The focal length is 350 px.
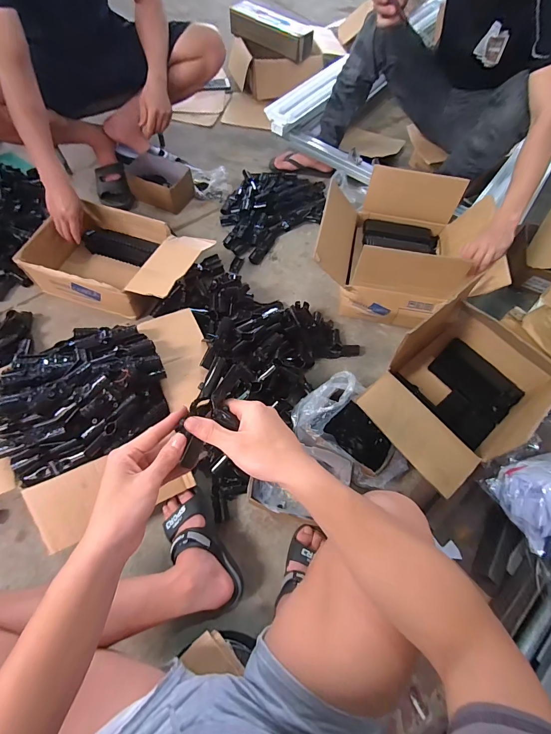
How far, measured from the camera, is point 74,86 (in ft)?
3.406

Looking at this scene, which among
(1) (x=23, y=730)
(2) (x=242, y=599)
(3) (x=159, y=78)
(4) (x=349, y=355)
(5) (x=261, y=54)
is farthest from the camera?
(5) (x=261, y=54)

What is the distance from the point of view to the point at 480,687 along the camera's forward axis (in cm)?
29.0

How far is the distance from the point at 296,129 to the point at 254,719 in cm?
149.2

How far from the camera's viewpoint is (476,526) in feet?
2.596

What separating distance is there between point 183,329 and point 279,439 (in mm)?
554

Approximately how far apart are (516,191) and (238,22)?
1.398 meters

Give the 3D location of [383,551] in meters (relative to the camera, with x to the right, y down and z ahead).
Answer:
(0.104, 0.179, 0.337)

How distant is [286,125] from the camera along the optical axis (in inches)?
46.08

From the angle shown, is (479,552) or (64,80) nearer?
(479,552)

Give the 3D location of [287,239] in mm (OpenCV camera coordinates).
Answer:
(42, -436, 1187)

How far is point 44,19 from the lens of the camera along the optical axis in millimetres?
909

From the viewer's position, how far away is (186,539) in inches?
26.66

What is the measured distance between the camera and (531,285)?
102.9cm

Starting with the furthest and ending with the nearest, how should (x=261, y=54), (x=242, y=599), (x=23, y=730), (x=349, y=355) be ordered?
1. (x=261, y=54)
2. (x=349, y=355)
3. (x=242, y=599)
4. (x=23, y=730)

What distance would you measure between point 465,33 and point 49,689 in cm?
147.3

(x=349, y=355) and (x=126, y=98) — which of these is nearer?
(x=349, y=355)

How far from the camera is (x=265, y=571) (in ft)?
2.463

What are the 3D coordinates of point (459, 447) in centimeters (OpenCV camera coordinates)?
(38.5, 16.7, 72.6)

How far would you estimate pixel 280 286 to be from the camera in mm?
1121

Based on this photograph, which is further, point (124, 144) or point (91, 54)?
point (124, 144)

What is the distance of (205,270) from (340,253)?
42.1cm

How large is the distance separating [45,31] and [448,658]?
59.82 inches
